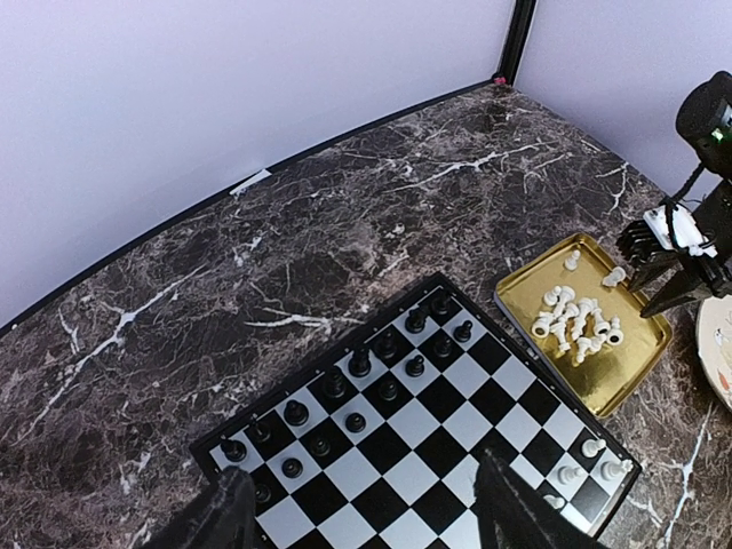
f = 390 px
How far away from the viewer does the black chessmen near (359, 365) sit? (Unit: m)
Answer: 0.308
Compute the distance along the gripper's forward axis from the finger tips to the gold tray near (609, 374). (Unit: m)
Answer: 0.202
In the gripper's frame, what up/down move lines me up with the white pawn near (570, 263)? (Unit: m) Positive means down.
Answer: 0.064
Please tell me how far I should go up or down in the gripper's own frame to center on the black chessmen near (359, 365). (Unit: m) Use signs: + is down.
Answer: 0.103
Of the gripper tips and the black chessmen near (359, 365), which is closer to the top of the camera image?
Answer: The black chessmen near (359, 365).
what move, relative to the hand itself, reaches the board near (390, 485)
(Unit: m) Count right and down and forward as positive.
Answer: (0.023, 0.164, 0.116)
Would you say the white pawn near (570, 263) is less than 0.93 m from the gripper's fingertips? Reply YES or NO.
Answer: YES.
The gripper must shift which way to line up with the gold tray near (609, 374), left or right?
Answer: right
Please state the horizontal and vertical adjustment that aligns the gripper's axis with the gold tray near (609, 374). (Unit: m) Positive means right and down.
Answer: (0.252, 0.139)
